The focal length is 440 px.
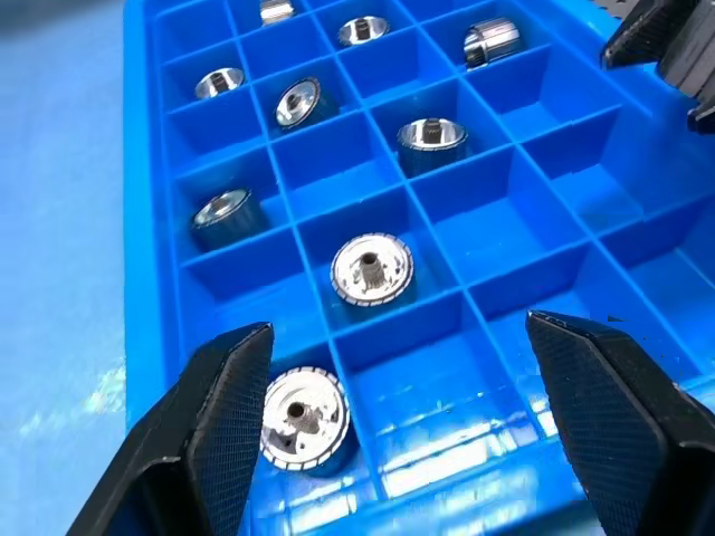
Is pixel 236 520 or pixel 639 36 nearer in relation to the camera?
pixel 236 520

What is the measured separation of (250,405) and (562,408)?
0.205ft

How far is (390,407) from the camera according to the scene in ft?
0.64

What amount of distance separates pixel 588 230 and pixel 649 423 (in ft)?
0.43

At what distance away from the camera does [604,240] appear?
0.581 feet

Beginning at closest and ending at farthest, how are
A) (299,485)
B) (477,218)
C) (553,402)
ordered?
(553,402)
(299,485)
(477,218)

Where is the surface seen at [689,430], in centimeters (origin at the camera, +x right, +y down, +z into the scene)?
(4.6, 2.2, 6.1)

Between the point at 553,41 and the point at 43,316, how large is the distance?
0.34 meters

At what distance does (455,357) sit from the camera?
0.20 meters

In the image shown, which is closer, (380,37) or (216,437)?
(216,437)

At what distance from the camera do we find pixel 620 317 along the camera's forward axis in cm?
17.3

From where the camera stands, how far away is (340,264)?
0.677 feet

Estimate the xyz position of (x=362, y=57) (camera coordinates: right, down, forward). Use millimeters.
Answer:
(2, -125, 257)

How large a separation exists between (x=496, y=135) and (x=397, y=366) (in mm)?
123

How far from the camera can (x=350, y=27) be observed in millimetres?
273

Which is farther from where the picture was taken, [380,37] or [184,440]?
[380,37]

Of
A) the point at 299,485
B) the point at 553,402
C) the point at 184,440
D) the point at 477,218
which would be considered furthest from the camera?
the point at 477,218

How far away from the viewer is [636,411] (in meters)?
0.07

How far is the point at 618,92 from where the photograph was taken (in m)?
0.19

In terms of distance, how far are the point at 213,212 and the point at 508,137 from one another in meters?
0.15

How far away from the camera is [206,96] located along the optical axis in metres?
0.27

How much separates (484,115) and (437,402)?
14.2 cm

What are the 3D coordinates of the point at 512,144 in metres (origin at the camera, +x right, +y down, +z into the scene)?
(0.071, -0.059, 0.206)
